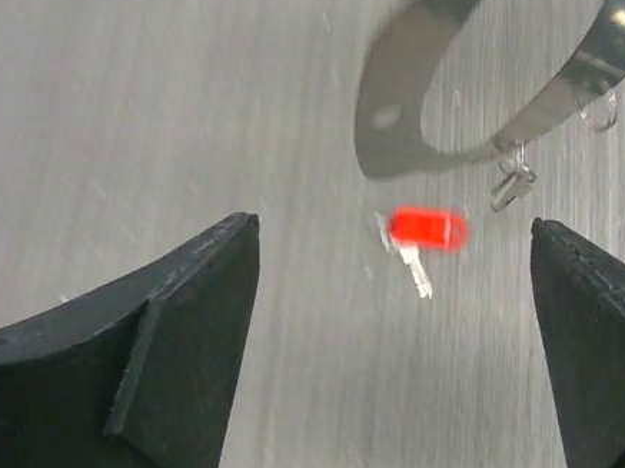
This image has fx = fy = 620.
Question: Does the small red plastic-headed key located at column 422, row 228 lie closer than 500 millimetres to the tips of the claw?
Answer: yes

